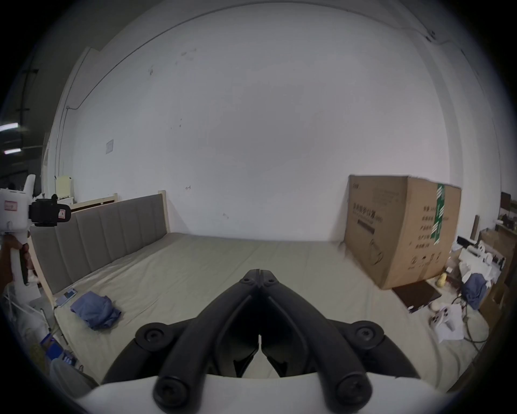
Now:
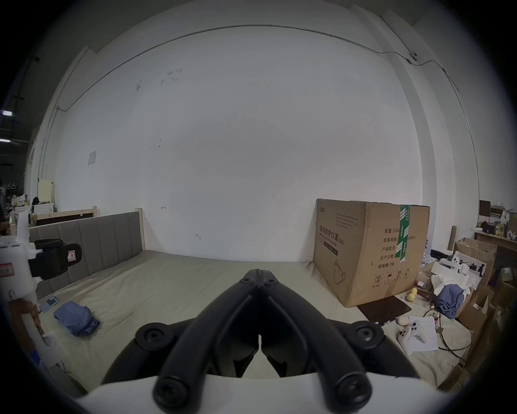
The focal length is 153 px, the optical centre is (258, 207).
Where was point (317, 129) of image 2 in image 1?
[346, 103]
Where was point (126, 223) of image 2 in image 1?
[149, 206]
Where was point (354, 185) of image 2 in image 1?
[385, 162]
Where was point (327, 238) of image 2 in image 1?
[361, 216]
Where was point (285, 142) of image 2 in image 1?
[313, 116]
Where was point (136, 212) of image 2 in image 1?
[159, 194]
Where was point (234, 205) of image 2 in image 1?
[263, 182]
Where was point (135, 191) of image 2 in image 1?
[156, 174]
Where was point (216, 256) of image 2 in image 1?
[244, 236]
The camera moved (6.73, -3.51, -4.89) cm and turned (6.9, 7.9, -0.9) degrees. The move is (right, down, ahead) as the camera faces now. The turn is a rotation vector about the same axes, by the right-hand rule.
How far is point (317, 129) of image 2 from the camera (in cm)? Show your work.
In image 1: (346, 103)
Lens distortion: too large to triangulate
Estimated depth ≈ 107.5 cm
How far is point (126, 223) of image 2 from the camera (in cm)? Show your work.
In image 1: (149, 206)
Lens distortion: too large to triangulate
Estimated depth ≈ 93.1 cm
